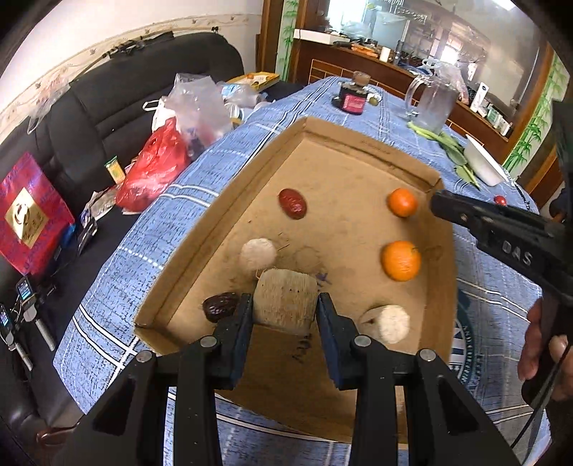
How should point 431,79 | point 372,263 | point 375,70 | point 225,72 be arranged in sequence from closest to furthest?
point 372,263 < point 431,79 < point 375,70 < point 225,72

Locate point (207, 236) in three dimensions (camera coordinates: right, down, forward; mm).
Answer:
(-59, -4, 160)

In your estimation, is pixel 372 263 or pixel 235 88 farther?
pixel 235 88

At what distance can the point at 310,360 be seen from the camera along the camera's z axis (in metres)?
0.137

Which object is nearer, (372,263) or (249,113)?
(372,263)

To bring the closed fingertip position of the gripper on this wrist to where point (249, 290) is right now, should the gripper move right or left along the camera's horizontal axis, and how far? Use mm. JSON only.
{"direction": "left", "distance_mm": 27}

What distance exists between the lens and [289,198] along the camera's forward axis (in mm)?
193

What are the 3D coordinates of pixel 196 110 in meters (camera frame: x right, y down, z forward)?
(-0.266, -0.387, 0.533)

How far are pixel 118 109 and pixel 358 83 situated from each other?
0.851 metres

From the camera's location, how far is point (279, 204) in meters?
0.211

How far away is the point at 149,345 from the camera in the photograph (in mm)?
97

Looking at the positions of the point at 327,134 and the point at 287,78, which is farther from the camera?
the point at 287,78

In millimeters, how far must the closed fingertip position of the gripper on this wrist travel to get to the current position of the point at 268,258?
38

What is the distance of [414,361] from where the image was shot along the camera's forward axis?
0.203ft

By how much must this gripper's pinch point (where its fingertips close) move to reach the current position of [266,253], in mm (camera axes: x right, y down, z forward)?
(-14, -26, 30)

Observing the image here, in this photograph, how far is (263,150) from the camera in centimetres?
20.2

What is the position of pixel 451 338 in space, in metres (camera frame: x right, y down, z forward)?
(0.125, 0.073, 0.120)

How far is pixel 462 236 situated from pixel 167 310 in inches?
13.54

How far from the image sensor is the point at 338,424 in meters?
0.110

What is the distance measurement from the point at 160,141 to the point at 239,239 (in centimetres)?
50.6

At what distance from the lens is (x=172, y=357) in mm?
67

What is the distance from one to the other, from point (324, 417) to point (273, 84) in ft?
4.234

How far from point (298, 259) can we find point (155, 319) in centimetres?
11.9

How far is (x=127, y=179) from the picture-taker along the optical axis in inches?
18.68

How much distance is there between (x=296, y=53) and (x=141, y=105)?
0.871m

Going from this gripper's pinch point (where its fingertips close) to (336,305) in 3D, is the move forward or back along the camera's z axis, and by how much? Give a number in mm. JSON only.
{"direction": "forward", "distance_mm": 31}

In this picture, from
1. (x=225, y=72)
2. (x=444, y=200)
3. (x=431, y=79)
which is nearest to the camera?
(x=444, y=200)
